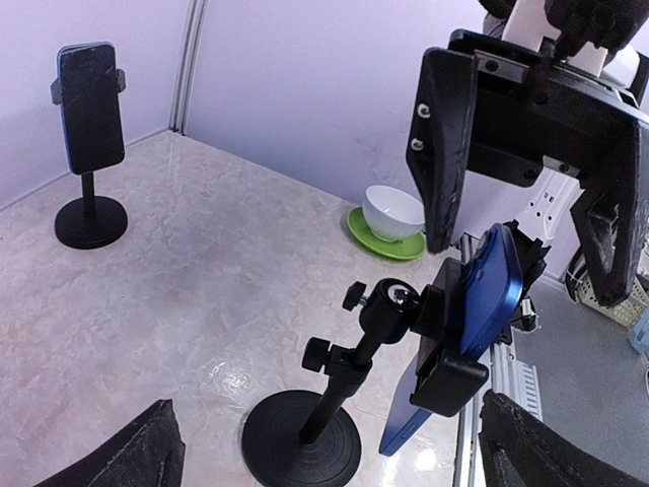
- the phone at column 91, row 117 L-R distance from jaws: Left 0.26m.
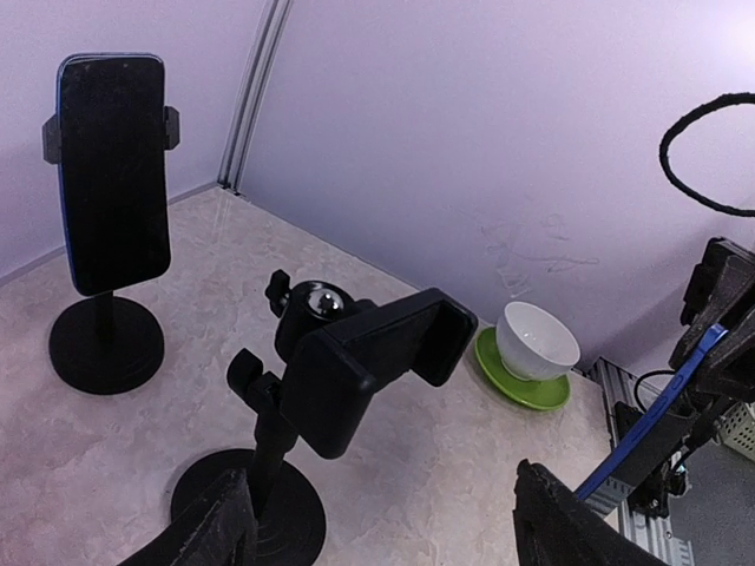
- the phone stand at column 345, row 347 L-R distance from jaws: Left 0.01m.
